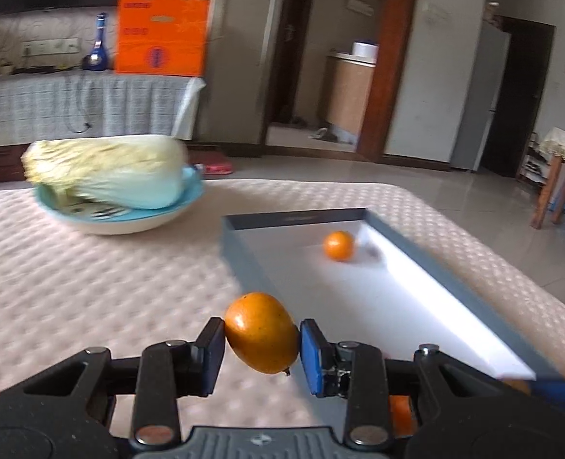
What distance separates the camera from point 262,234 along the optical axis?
35.4 cm

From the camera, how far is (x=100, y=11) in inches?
59.37

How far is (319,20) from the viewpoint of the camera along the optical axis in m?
3.13

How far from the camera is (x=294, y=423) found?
0.643ft

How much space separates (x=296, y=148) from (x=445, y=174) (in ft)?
4.75

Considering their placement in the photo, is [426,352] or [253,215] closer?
[426,352]

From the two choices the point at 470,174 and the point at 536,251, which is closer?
the point at 536,251

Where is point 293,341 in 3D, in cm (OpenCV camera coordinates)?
(0.5, 4.6, 14.5)

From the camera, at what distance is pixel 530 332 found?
31.0cm

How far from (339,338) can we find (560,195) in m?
3.13

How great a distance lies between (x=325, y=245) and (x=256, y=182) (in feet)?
0.71

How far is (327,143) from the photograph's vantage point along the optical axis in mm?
3003

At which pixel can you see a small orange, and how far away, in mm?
[339,245], 356 mm

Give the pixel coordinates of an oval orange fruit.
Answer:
(261, 333)

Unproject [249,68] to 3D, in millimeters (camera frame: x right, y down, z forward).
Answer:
(-185, -952, 1988)

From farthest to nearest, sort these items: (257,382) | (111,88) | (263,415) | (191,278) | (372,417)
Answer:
(111,88)
(191,278)
(257,382)
(263,415)
(372,417)

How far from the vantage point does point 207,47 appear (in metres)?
1.83

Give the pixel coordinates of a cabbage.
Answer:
(108, 176)

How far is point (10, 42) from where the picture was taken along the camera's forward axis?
53.59 inches

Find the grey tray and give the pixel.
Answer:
(293, 219)

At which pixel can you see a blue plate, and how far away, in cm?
[118,225], 31.9 cm

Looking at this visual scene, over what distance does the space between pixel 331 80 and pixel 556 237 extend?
8.120 feet
